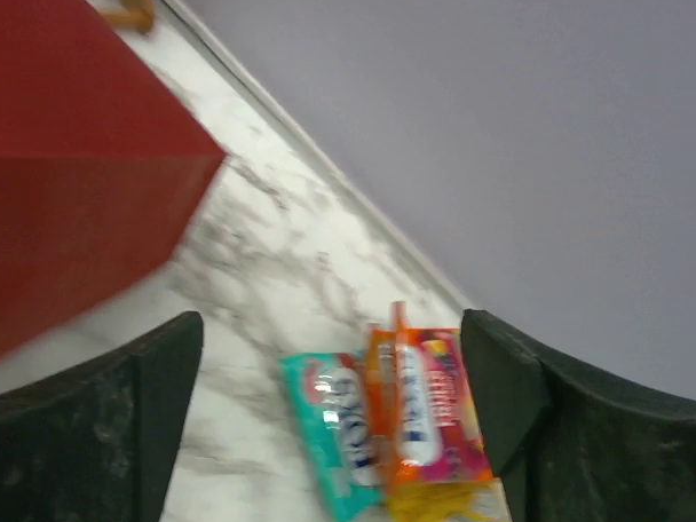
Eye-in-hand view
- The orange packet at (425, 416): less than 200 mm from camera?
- nope
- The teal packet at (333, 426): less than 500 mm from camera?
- yep
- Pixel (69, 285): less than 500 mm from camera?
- yep
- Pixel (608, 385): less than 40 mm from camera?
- nope
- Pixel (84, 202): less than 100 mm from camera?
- nope
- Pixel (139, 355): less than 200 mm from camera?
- yep
